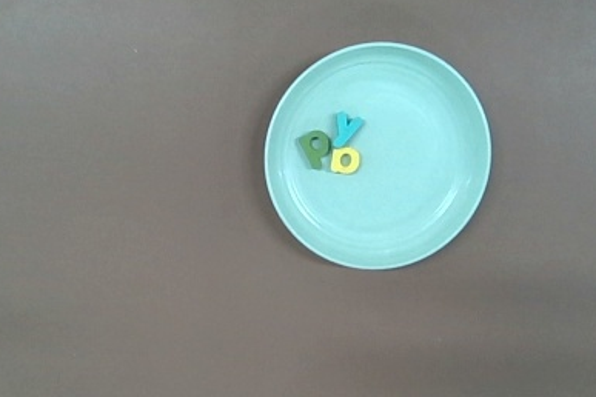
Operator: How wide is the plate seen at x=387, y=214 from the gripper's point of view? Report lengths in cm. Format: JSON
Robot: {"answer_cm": 19.7}
